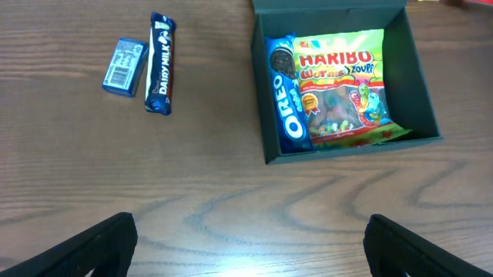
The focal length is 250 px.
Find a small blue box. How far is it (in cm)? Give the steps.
Pixel: (125, 68)
Opposite edges: (117, 94), (135, 40)
Size in pixels = √((135 − 117)² + (94 − 40)²) = 57 px
Actual size ≈ 8.0 cm
Depth = focal length × actual size / size in pixels = 250 × 8.0 / 57 = 35.1 cm
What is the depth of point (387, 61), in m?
0.361
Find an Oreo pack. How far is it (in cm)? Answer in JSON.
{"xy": [295, 141], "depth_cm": 31.2}
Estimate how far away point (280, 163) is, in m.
0.348
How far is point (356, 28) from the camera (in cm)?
35.8
